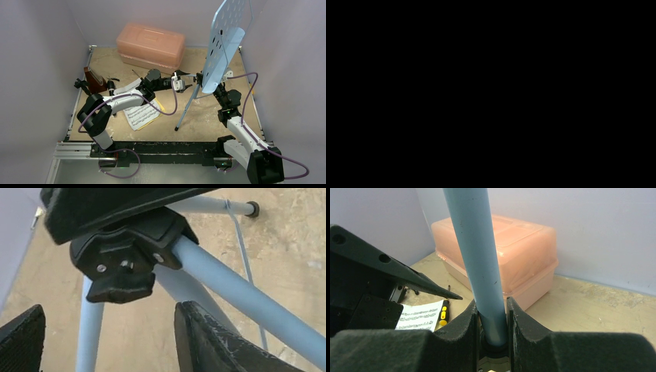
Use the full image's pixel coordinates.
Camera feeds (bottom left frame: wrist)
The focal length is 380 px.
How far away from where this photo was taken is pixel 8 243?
2.312 ft

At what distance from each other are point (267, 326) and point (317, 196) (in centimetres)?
32.2

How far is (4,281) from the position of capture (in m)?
0.682

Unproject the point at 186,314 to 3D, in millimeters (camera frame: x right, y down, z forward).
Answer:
(8, 11, 131)

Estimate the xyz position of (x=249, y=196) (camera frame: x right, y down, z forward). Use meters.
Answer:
(0.113, -0.110, 0.497)

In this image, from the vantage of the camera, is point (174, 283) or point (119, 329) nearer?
point (174, 283)

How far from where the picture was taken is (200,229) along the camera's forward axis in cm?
50.8

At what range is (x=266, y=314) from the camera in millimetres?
173

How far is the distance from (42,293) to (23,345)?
51.1 centimetres

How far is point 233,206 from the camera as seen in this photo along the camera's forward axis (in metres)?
0.464

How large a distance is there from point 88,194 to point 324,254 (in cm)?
32.3

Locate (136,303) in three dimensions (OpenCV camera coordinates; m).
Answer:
(-0.034, 0.030, 0.490)

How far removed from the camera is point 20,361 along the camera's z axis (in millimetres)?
111

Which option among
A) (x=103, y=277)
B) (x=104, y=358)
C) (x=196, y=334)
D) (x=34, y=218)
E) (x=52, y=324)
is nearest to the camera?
(x=196, y=334)

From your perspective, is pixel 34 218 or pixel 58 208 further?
pixel 34 218

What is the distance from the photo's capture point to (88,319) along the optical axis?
0.702ft

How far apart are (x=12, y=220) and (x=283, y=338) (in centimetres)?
66.5

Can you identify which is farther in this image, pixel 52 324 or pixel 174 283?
pixel 52 324

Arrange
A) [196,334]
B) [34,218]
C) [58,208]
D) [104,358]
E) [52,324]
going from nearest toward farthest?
1. [196,334]
2. [58,208]
3. [104,358]
4. [52,324]
5. [34,218]

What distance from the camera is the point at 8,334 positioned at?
0.105 metres

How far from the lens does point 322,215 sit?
428 millimetres

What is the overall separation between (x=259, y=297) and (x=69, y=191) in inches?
3.71

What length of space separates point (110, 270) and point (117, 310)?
1.099ft
